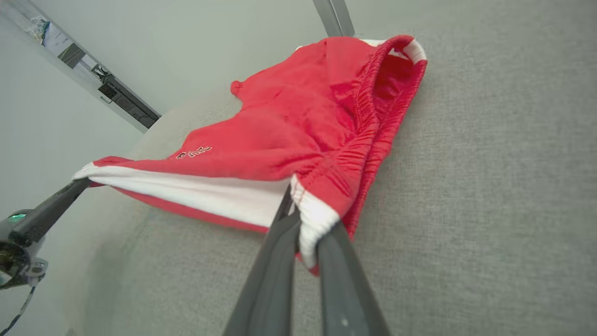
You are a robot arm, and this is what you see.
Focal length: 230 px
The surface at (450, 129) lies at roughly 15.6 centimeters from the camera.
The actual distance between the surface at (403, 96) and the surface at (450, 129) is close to 4.2 centimeters.
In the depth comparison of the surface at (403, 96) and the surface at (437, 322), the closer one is the surface at (437, 322).
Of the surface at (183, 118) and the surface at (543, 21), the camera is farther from the surface at (183, 118).
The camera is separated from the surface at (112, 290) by 23.9 centimeters.
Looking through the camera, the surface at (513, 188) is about 11.9 centimeters away.
